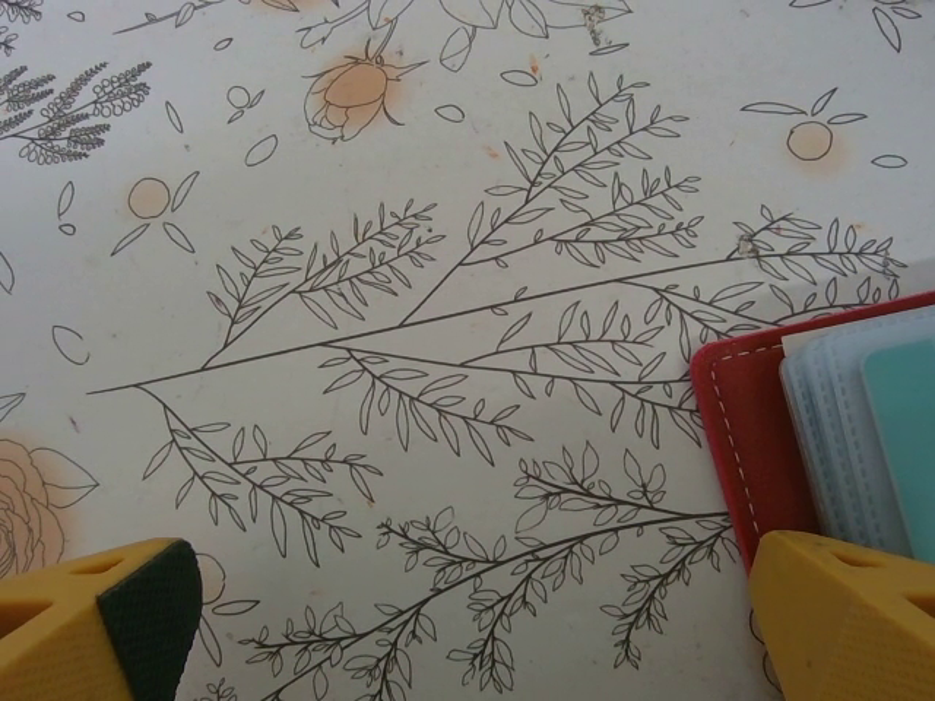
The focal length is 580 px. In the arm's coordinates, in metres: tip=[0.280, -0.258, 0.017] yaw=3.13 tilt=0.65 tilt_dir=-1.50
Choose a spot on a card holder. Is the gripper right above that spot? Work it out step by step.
Card holder: at (738, 440)
Spot straight below the gripper: (476, 556)
Gap right in the image ~ 0.046 m
Gap up in the image ~ 0.020 m
Image right, in the arm's axes = (cos(yaw), sin(yaw)) = (cos(3.13), sin(3.13)) = (-1.000, 0.012)
Image up, in the arm's axes = (-sin(yaw), cos(yaw)) = (-0.012, -1.000)
Move = gap right * image right + gap up * image up = 0.046 * (-1.000, 0.012) + 0.020 * (-0.012, -1.000) = (-0.046, -0.019) m
Goal = tip + move = (0.280, -0.258) + (-0.046, -0.019) = (0.234, -0.277) m
Distance to move = sqrt((-0.046)**2 + (-0.019)**2) = 0.050 m
Lined up (within 0.02 m)? 0.050 >= 0.02, so no
